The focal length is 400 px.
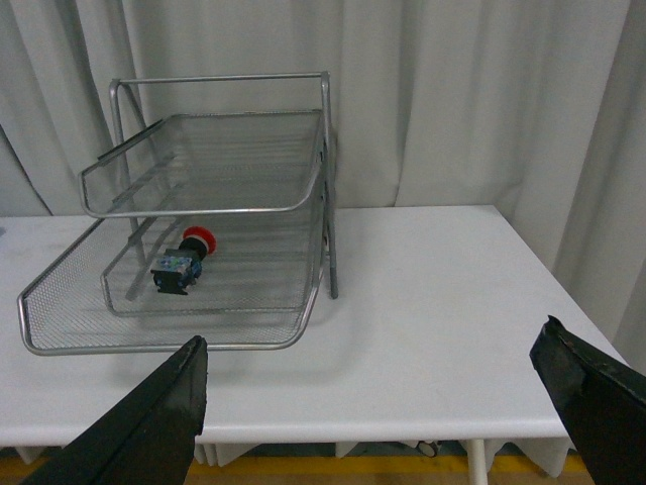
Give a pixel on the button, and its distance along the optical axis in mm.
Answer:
(184, 261), 400 mm

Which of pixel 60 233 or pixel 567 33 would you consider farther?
pixel 60 233

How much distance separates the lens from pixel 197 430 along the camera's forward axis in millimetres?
92

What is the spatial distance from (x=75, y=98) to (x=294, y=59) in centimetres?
34.6

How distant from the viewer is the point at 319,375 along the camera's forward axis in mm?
426

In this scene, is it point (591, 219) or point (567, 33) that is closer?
point (567, 33)

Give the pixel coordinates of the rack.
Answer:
(163,345)

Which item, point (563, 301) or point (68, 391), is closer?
point (68, 391)

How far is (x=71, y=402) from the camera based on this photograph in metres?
0.40

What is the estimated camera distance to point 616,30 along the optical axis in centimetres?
55.4

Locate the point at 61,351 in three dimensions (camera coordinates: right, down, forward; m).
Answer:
(-0.219, 0.087, 0.333)

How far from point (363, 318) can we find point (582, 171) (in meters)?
0.48

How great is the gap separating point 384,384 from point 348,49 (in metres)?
0.48

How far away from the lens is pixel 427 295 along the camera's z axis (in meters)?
0.54

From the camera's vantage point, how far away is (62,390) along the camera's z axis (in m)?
0.41

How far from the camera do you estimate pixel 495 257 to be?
0.61 m

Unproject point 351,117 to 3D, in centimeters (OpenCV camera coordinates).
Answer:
(4.6, -21.2, 65.9)

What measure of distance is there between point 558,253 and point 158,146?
749 mm

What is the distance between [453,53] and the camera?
1.990 ft
